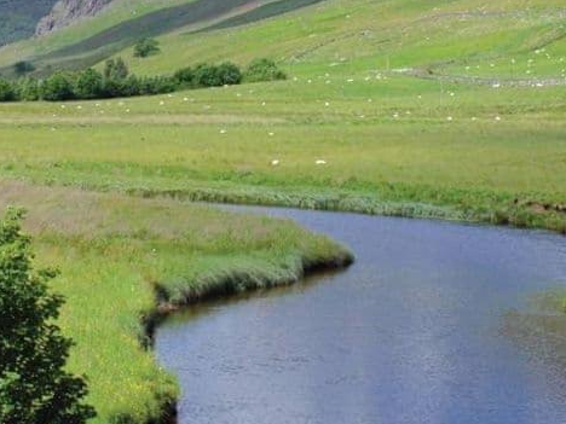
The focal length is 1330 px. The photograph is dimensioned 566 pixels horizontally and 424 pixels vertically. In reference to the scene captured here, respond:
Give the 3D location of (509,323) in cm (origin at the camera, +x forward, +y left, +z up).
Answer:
(5656, -929, -456)

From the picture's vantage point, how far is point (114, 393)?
41.5m

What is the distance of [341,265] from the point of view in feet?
230

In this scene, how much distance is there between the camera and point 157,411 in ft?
137

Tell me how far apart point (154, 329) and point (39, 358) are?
20296 mm

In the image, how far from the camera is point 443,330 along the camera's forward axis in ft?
181

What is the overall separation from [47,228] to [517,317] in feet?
83.8

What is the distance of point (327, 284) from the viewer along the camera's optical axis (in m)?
65.3

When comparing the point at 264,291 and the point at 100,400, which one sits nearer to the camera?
the point at 100,400

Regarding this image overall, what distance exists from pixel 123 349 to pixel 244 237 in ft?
84.3

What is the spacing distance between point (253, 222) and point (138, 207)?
7674 millimetres

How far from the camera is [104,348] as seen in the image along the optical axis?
45.7m

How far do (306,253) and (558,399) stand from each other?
83.9 feet

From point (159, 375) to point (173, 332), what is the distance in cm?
1039

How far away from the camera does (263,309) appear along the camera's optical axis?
60.3 meters

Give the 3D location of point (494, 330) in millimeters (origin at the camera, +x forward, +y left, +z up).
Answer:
(55333, -8462, -4760)

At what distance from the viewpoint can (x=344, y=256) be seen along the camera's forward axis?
71.5 metres

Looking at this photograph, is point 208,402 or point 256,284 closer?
point 208,402

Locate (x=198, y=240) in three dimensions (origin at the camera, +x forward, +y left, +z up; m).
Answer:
(70.39, 4.44, -1.53)

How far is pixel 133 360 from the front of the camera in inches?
1782
